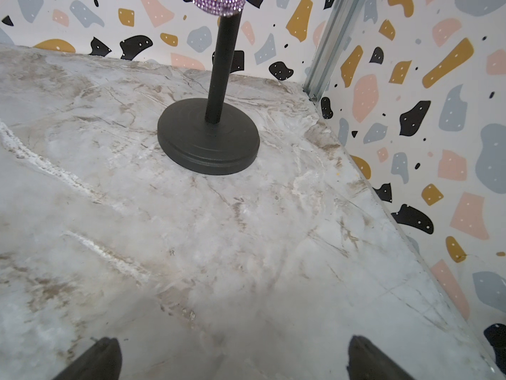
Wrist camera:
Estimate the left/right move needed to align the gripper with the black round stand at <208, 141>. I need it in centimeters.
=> From here, 3cm to the left.
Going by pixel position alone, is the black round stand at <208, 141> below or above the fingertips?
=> In the photo, the black round stand at <208, 141> is above the fingertips.
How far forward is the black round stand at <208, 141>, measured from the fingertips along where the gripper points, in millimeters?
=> 181mm in the pointing direction.
